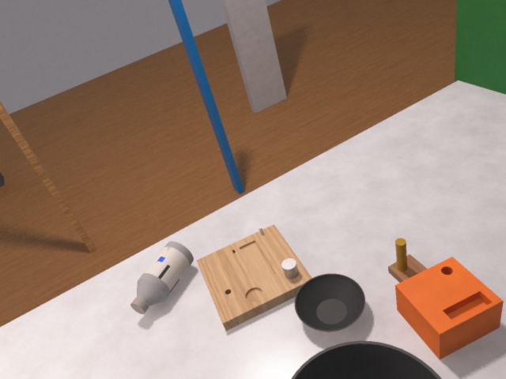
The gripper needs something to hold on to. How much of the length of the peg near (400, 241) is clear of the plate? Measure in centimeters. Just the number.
6.1
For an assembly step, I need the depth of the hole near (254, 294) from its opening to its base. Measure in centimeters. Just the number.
0.5
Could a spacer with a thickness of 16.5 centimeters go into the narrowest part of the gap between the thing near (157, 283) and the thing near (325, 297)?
yes
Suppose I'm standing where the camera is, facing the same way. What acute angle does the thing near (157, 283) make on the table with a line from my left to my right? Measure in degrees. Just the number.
63
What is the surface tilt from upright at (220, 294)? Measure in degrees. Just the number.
90
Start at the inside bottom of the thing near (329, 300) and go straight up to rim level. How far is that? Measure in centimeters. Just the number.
2.7
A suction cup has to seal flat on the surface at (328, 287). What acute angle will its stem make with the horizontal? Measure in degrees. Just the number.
51
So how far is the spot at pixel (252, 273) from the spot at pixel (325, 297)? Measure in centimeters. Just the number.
13.9
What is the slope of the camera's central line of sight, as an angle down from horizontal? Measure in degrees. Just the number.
36
